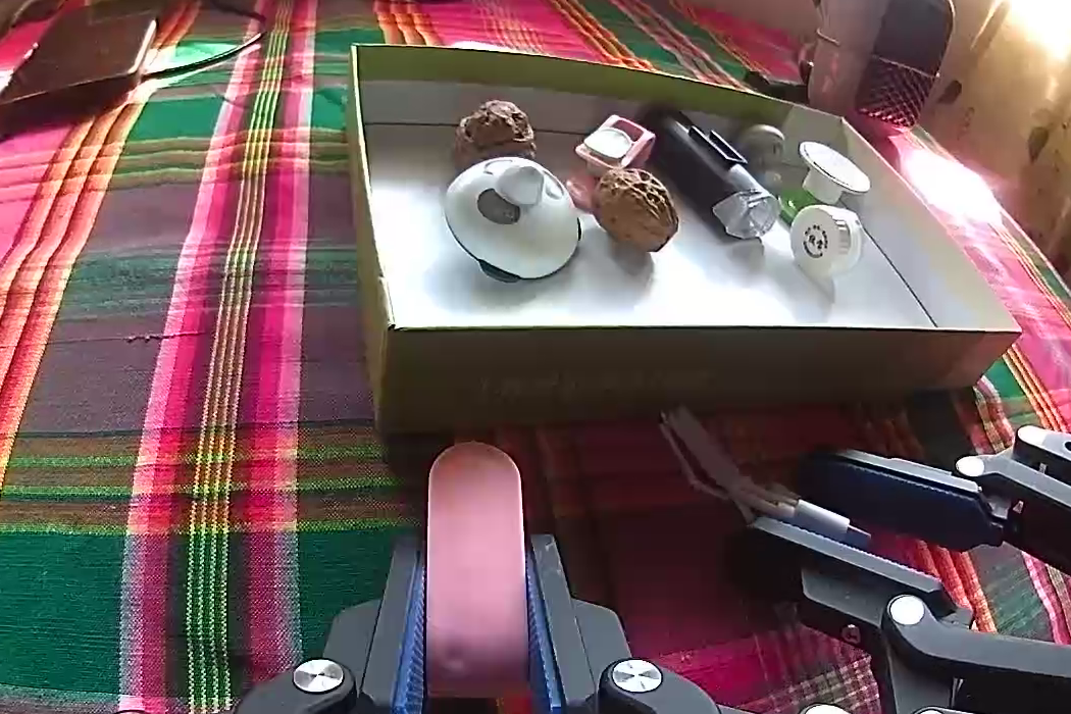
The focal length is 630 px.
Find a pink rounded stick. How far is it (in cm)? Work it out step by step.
Position in the image: (473, 487)
Opposite edges: (425, 570), (524, 570)
Size in pixels = 524 - 425 = 99 px
Actual size ~ 1.7 cm
Depth = focal length * actual size / size in pixels = 630 * 1.7 / 99 = 10.8 cm
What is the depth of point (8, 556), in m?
0.110
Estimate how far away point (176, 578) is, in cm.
11.6
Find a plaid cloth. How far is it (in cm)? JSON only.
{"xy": [54, 459], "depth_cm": 12.6}
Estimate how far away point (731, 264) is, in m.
0.210
